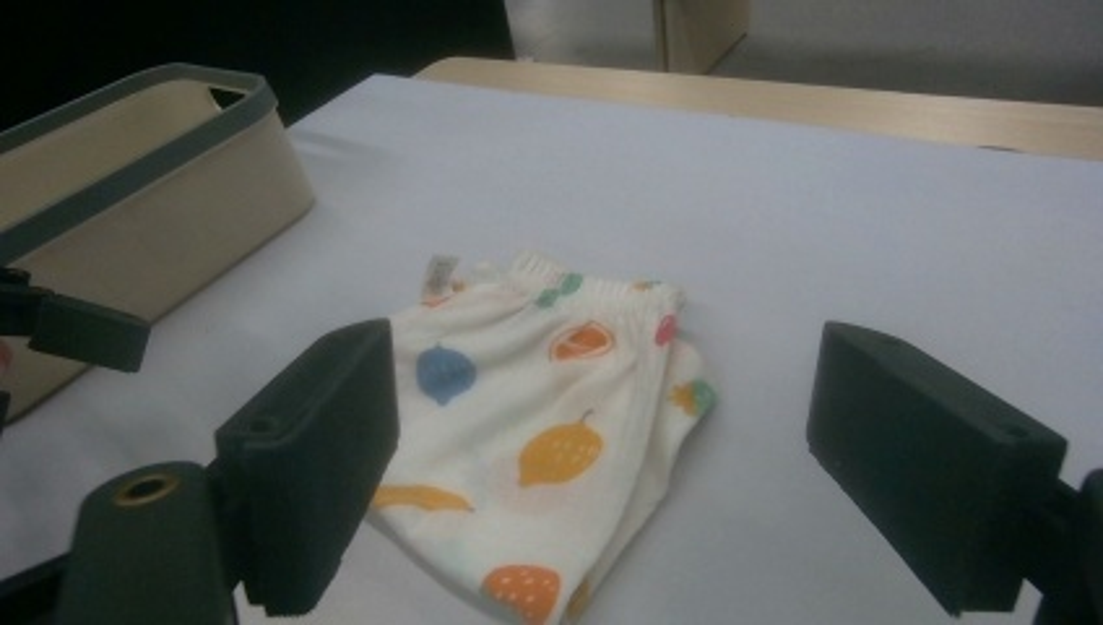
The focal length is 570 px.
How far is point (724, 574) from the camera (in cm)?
18.6
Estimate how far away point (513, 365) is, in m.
0.256
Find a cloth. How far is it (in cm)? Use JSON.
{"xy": [558, 397], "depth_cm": 23.9}
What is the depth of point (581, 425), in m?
0.227
